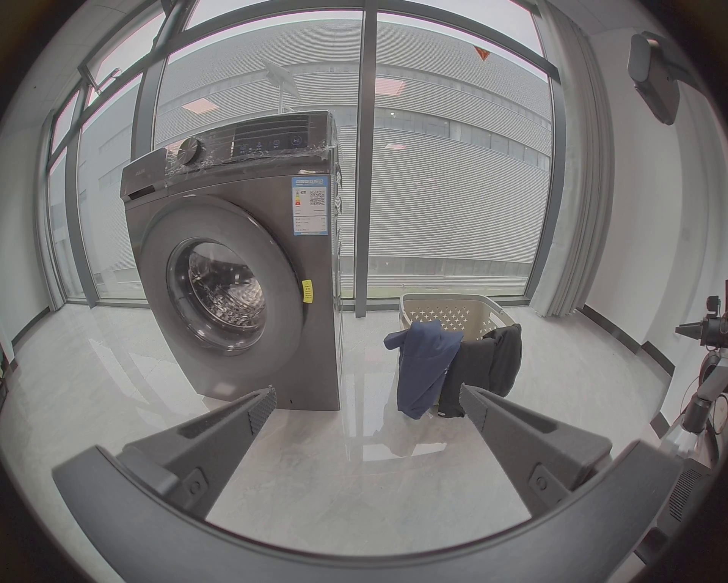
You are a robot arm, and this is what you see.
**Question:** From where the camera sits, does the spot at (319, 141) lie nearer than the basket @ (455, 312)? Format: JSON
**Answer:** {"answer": true}

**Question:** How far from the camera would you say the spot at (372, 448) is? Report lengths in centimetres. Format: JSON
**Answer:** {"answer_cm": 51.9}

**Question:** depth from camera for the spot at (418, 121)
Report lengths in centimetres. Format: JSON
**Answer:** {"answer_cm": 89.0}

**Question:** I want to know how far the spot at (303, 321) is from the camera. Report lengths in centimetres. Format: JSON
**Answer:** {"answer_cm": 40.6}

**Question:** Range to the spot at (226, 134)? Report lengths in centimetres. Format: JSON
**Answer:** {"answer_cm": 26.6}

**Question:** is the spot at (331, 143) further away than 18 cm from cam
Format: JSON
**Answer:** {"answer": true}

